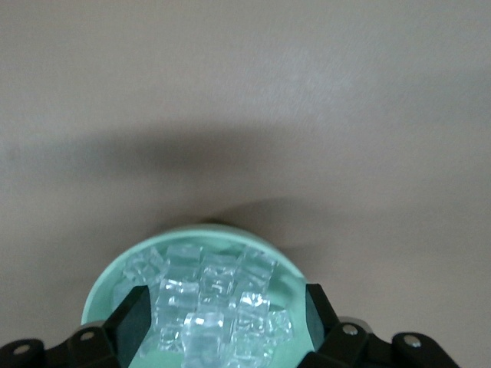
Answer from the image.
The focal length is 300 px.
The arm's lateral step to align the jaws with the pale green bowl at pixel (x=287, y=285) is four centimetres to the right.
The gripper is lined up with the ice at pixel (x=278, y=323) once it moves three centimetres to the right and four centimetres down.
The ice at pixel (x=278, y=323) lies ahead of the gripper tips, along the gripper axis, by three centimetres.
